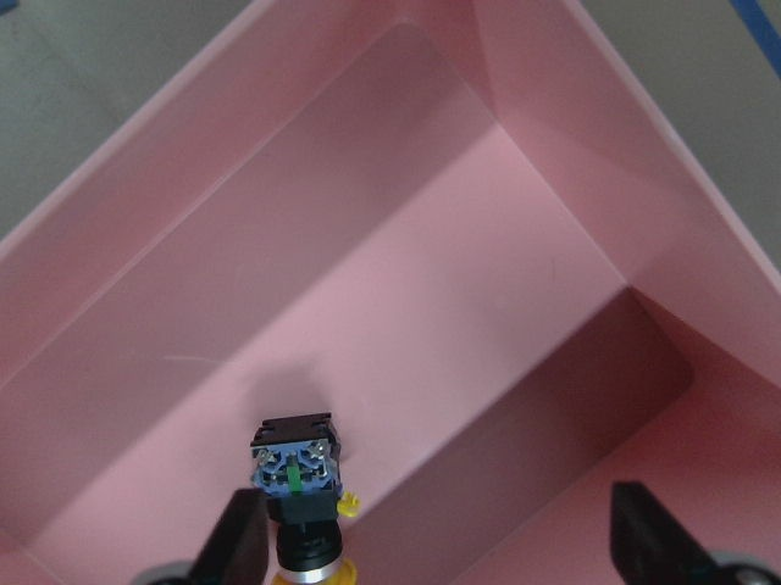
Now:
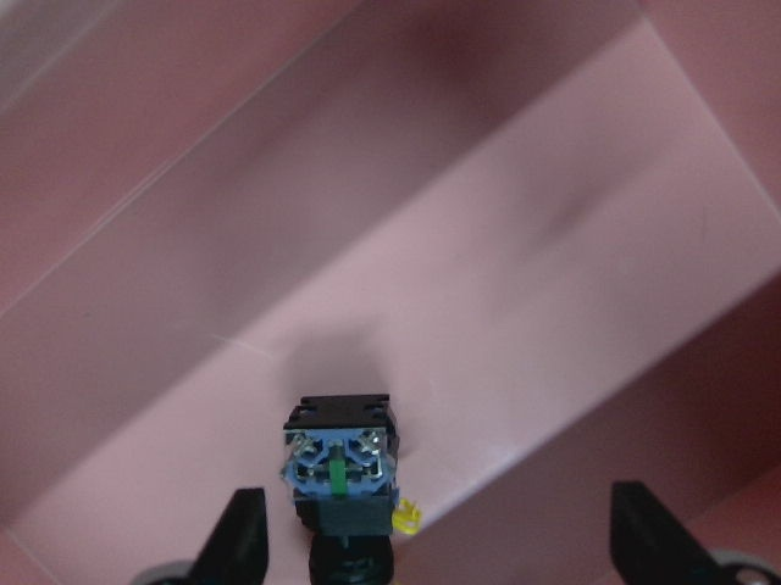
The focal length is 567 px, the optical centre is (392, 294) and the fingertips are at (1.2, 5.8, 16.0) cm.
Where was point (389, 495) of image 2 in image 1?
[334, 489]
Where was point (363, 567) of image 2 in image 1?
[317, 545]
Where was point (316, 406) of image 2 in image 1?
[274, 427]
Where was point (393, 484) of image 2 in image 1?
[337, 480]
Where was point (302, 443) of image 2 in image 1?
[265, 455]
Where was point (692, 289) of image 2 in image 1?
[550, 316]
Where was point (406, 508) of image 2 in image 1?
[348, 498]
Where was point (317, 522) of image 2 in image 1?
[281, 514]
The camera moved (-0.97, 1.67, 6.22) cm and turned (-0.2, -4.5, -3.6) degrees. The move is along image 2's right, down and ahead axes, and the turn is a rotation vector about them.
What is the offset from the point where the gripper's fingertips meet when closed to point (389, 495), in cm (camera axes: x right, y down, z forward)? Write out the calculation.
Same point in image 1: (334, 489)
Lens distortion: small
Corrected for the turn = (334, 489) rotated by (0.2, 4.5, 3.6) degrees = (367, 483)
Disparity in x = 367 - 389 = -22 px
Pixels from centre = 367 - 392 = -25 px
Depth = (focal length * move right - pixels from centre * move ahead) / disparity = (567 * (-0.97) - (-25) * 6.22) / (-22) = (-549.99 - (-155.5)) / (-22) = -394.49 / (-22) = 17.9 cm
Right of the camera = (x - centre x) * depth / focal length = (389 - 392) * 17.9 / 567 = -0.1 cm
Down from the camera = (y - centre y) * depth / focal length = (495 - 294) * 17.9 / 567 = 6.3 cm
From the fingertips = (right, down, depth) - fingertips = (-0.1, 6.3, 17.9) - (1.2, 5.8, 16.0) = (-1.3, 0.5, 1.9) cm
Is that point where the fingertips would close? no
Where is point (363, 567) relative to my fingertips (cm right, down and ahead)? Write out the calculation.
Same point in image 1: (317, 545)
Lens distortion: small
Corrected for the turn = (317, 545) rotated by (0.2, 4.5, 3.6) degrees = (347, 537)
Disparity in y = 537 - 567 = -30 px
Pixels from centre = 537 - 294 = 243 px
Depth = (focal length * move down - pixels from centre * move ahead) / disparity = (567 * 1.67 - 243 * 6.22) / (-30) = (946.89 - 1511.46) / (-30) = -564.57 / (-30) = 18.8 cm
Right of the camera = (x - centre x) * depth / focal length = (363 - 392) * 18.8 / 567 = -1.0 cm
Down from the camera = (y - centre y) * depth / focal length = (567 - 294) * 18.8 / 567 = 9.1 cm
From the fingertips = (right, down, depth) - fingertips = (-1.0, 9.1, 18.8) - (1.2, 5.8, 16.0) = (-2.2, 3.3, 2.8) cm
Is that point where the fingertips would close? no
